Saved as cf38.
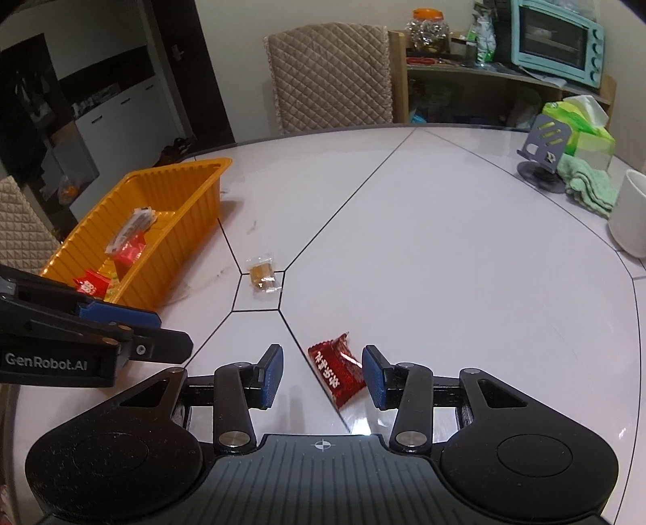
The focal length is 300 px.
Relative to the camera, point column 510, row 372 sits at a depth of 189 mm.
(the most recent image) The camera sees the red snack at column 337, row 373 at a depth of 200 mm.
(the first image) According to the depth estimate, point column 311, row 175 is 406 mm from the camera.
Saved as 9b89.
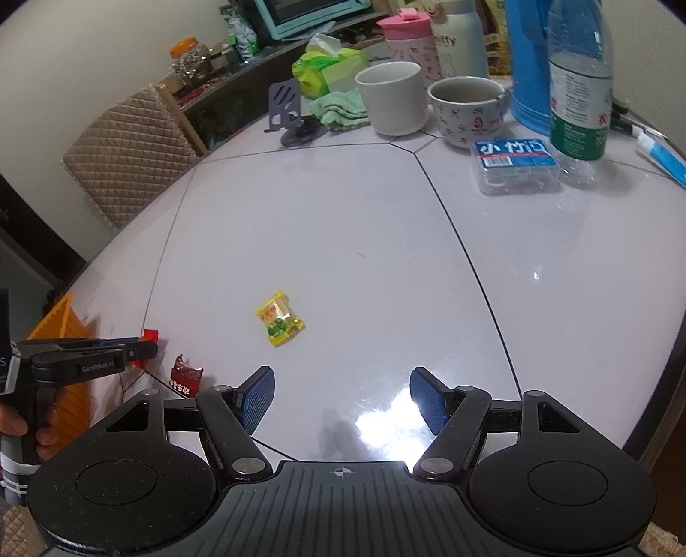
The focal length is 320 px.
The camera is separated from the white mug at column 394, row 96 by 324 mm.
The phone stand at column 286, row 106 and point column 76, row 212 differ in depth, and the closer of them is the phone stand at column 286, row 106.
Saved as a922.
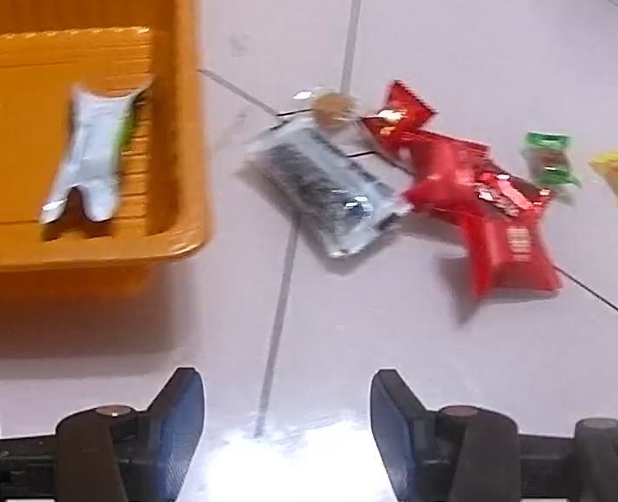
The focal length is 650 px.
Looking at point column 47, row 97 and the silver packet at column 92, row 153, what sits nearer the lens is the silver packet at column 92, row 153.
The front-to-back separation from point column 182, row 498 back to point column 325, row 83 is 166 mm.
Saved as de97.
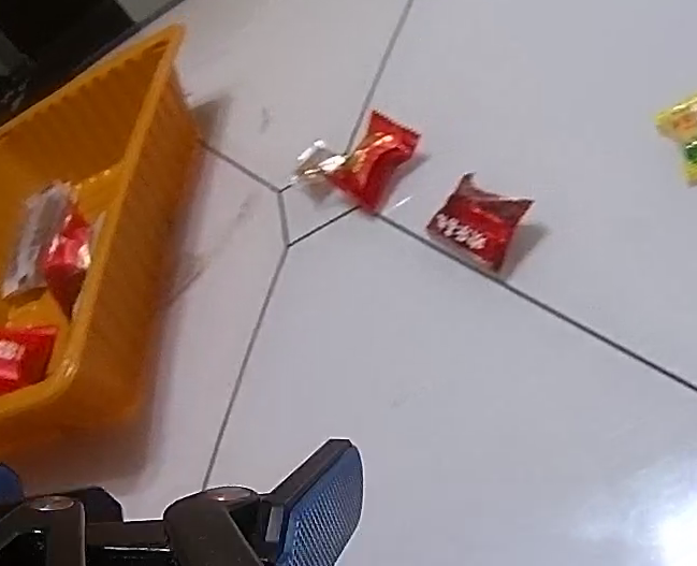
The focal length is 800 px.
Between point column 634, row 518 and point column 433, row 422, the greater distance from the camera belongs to point column 433, row 422.
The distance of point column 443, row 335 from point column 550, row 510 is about 96 mm.
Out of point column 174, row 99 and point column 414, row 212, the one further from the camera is point column 174, row 99.
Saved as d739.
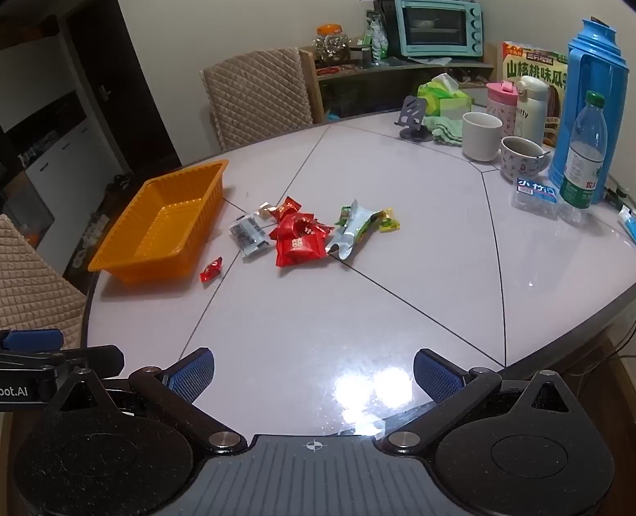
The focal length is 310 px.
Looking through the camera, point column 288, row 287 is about 408 mm away.
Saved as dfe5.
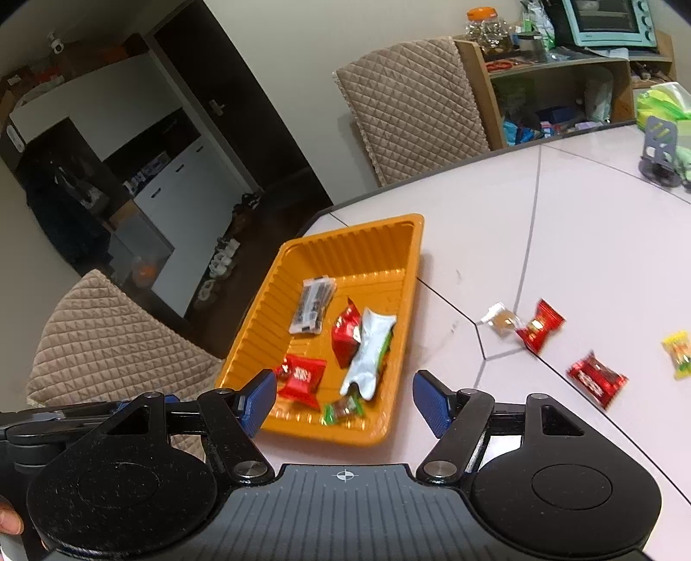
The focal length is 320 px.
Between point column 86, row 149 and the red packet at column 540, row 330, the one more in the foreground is the red packet at column 540, row 330.
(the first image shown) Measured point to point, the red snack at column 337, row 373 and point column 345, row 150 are 368 mm apart.
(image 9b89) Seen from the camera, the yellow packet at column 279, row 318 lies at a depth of 265 mm.
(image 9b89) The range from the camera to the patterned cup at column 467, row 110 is 269 mm.
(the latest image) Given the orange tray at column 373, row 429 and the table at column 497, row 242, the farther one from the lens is the table.
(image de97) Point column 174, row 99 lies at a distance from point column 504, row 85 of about 216 mm.
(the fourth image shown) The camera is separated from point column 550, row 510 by 273 mm.
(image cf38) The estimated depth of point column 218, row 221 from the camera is 368 mm.
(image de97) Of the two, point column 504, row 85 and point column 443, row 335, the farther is point column 504, row 85.
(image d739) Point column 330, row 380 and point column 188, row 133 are 1590 mm apart.
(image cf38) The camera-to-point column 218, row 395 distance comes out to 76 mm.
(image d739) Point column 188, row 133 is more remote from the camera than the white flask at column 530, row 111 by 1020 mm.
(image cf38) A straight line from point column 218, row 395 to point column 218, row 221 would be 329 mm long.
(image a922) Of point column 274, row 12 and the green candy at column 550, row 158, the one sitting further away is point column 274, row 12.
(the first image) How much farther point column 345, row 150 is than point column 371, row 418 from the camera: 259 mm.
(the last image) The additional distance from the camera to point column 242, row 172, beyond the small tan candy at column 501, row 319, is 2646 mm.
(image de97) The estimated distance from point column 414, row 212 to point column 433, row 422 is 116 mm.
